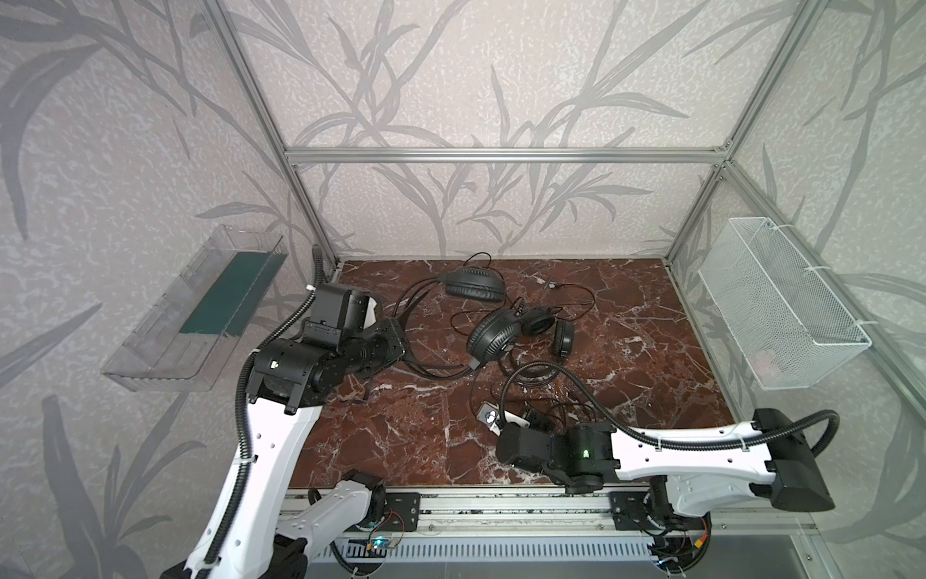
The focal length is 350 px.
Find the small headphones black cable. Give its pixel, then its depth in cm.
(551, 285), 115.1 cm
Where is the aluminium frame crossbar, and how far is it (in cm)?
(292, 155), 95.7 cm
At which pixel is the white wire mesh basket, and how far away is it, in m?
(782, 339), 0.790 m
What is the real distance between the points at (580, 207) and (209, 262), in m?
0.978
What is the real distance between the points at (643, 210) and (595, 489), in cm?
90.5
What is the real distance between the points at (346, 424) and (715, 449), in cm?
77.8
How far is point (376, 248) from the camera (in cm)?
124.8
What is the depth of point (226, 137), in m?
0.780
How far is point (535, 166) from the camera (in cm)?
101.6
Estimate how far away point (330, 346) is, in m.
0.445
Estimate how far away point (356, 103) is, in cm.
87.5
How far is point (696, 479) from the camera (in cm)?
58.4
